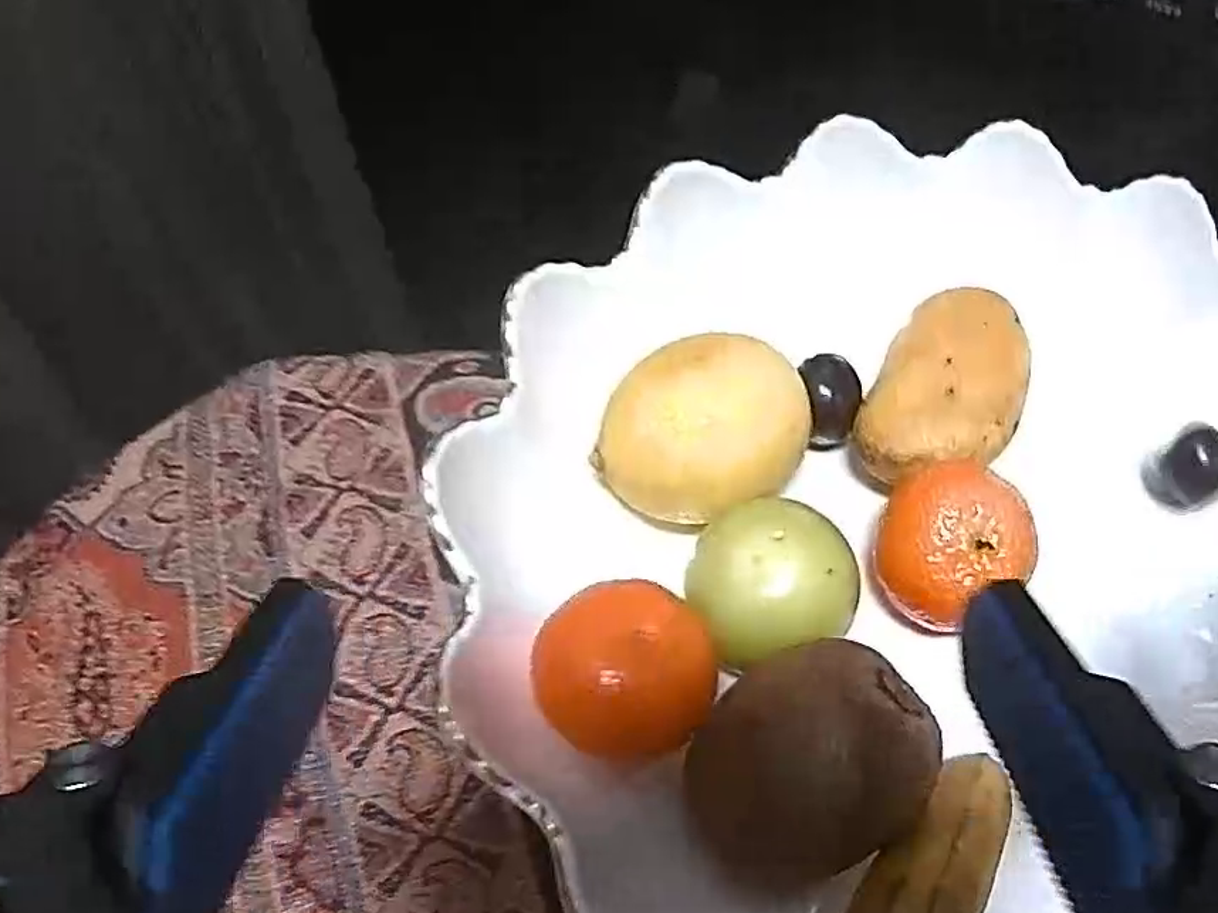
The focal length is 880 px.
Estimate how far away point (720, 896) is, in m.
0.171
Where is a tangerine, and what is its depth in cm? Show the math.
Position in the image: (622, 659)
Endpoints: (533, 678), (717, 661)
Size in pixels = sqrt((717 - 533)**2 + (678 - 661)**2) = 185 px
Physical size ~ 4.4 cm
Distance = focal length * physical size / size in pixels = 880 * 4.4 / 185 = 20.9 cm
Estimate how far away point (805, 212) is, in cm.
28.9
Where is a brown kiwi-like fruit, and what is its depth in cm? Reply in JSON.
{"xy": [811, 767], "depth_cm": 16.7}
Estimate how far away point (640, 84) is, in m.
0.408
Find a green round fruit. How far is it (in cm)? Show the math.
Position in the image: (771, 575)
Endpoints: (690, 603), (850, 549)
Size in pixels = sqrt((850 - 690)**2 + (603 - 549)**2) = 169 px
Physical size ~ 4.3 cm
Distance = focal length * physical size / size in pixels = 880 * 4.3 / 169 = 22.4 cm
